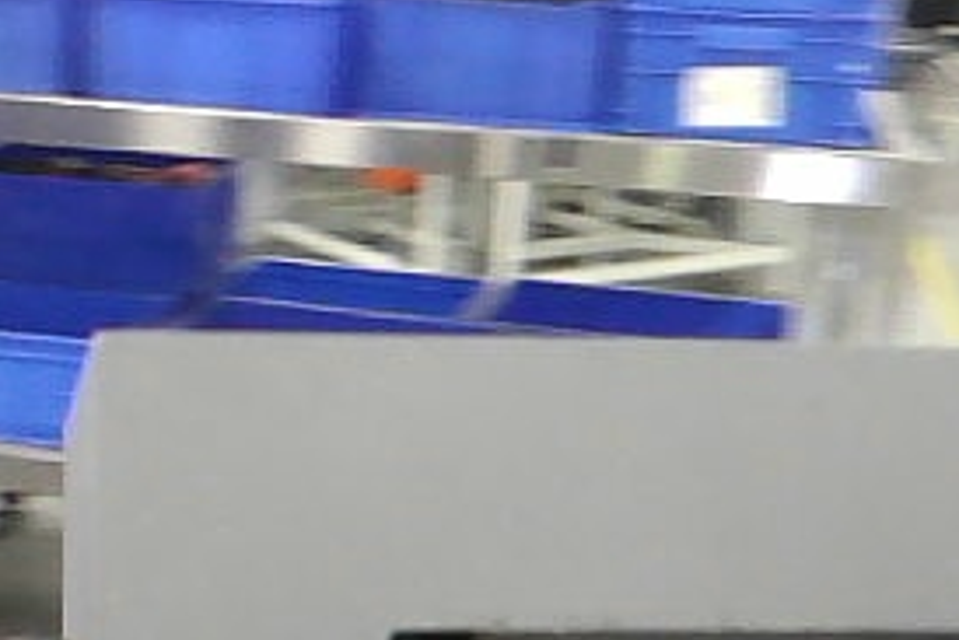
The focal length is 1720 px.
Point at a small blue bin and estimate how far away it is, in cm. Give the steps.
Pixel: (197, 40)
Edges: (89, 31), (351, 48)
Span in pixels = sqrt((351 - 89)^2 + (48 - 31)^2) = 263 px
Physical span: about 36.0 cm
Distance = focal length * physical span / span in pixels = 1720 * 36.0 / 263 = 235.4 cm
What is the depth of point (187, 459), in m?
0.116
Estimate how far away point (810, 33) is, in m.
2.035
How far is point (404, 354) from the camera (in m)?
0.119
